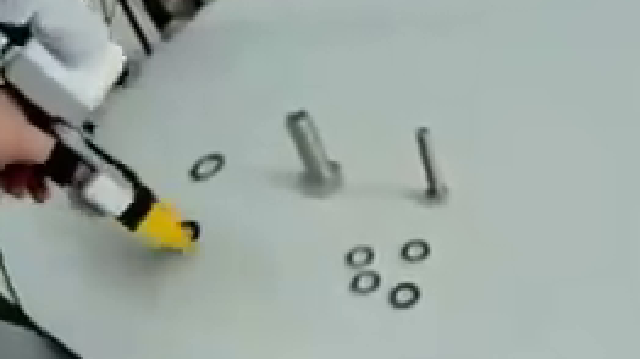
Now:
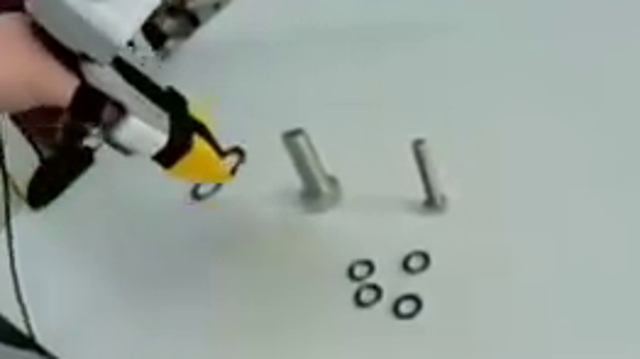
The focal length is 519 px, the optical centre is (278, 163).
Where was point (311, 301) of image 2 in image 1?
[309, 287]
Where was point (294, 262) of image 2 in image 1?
[293, 247]
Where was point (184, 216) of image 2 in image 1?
[183, 195]
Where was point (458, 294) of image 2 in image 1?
[455, 284]
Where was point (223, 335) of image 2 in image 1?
[219, 317]
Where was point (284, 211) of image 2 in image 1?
[285, 194]
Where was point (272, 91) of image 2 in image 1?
[274, 74]
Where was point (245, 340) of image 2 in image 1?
[241, 323]
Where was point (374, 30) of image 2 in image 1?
[381, 18]
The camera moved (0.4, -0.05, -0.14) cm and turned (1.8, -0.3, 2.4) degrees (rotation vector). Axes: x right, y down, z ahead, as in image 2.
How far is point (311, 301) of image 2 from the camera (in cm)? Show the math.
Same point in image 1: (309, 287)
Lens distortion: small
Corrected for the turn = (309, 287) rotated by (-1.8, 0.3, -2.4) degrees = (318, 303)
Parallax in x = 318 − 311 = 7 px, too small to triangulate
Depth by eye ≈ 33.6 cm
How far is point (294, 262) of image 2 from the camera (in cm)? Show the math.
Same point in image 1: (293, 247)
Lens distortion: small
Corrected for the turn = (293, 247) rotated by (-1.8, 0.3, -2.4) degrees = (300, 263)
Parallax in x = 300 − 294 = 6 px, too small to triangulate
Depth by eye ≈ 37.0 cm
